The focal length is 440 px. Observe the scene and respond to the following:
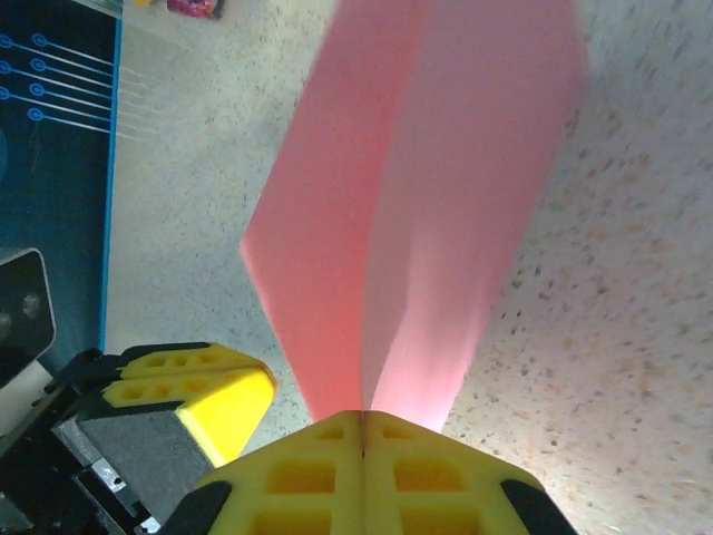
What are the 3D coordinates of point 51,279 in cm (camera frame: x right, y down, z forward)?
(-45.2, 1.1, 63.6)

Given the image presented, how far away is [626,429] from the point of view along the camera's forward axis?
0.14 metres

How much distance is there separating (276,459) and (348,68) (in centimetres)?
23.3

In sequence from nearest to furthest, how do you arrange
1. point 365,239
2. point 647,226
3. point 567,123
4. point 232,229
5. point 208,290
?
point 647,226 → point 567,123 → point 365,239 → point 232,229 → point 208,290

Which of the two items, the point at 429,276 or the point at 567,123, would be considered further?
the point at 429,276

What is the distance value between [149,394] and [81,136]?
0.66 m

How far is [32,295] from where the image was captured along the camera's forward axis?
170 mm

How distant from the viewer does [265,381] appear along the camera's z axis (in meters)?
0.18

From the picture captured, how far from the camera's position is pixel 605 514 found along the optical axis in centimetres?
14.9

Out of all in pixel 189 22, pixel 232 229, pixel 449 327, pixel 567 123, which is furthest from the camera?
pixel 189 22

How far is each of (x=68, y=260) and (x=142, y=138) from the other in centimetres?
24.7

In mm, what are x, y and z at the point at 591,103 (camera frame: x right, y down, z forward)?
(86, -62, 159)

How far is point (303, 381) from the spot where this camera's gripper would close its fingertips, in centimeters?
18.3

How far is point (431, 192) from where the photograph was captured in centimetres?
20.1

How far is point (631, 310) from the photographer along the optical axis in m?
0.15

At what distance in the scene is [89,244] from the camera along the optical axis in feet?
2.19

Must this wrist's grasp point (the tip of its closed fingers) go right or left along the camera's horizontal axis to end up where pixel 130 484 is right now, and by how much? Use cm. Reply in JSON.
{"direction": "left", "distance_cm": 8.8}

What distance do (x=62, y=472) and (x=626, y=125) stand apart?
24.0 cm

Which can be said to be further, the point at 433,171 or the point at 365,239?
the point at 365,239

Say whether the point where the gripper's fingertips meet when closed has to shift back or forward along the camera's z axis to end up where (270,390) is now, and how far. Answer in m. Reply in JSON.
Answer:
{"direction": "forward", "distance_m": 0.091}

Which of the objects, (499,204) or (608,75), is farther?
(499,204)

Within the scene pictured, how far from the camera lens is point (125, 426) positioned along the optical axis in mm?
157

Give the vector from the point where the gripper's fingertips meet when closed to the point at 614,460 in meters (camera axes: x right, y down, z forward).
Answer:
(0.086, 0.030, 0.054)

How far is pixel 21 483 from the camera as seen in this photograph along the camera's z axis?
14.6 cm

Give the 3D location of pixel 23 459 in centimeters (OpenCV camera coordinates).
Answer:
(-11.6, 6.5, 15.0)

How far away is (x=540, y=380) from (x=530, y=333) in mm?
18

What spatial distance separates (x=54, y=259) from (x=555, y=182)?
2.322 feet
